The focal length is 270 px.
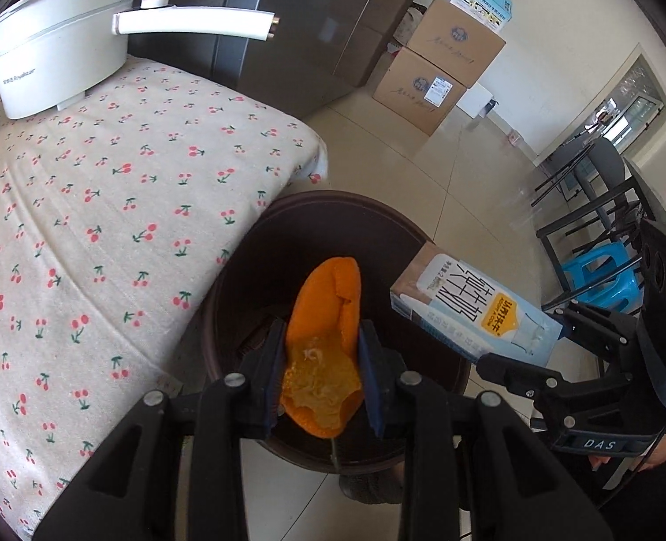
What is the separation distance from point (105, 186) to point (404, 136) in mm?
1055

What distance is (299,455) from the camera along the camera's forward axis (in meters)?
0.155

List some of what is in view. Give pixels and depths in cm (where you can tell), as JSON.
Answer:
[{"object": "orange fruit peel", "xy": [325, 336], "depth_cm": 10.7}, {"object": "cherry-print cloth", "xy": [113, 203], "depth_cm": 14.5}, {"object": "dark brown trash bin", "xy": [228, 336]}]

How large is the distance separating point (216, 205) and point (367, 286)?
0.247 meters

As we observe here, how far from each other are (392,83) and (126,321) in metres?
1.232

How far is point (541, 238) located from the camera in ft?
3.698

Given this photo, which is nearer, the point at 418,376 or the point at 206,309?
the point at 418,376

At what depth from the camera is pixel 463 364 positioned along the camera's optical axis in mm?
242

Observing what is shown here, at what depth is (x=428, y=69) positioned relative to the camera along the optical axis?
2.737 ft

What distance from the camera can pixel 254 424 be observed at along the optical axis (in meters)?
0.067

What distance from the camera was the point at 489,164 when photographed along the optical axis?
50.39 inches

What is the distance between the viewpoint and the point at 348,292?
118mm

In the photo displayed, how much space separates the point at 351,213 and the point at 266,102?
37.5 cm

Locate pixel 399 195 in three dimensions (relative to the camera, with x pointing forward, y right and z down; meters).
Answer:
(0.770, 0.198, -0.220)

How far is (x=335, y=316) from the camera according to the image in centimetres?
11.2

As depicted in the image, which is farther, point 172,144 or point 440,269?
point 172,144

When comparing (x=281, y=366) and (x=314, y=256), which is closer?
(x=281, y=366)

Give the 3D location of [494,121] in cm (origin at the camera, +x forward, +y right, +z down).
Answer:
(190.4, 151.5, -135.5)
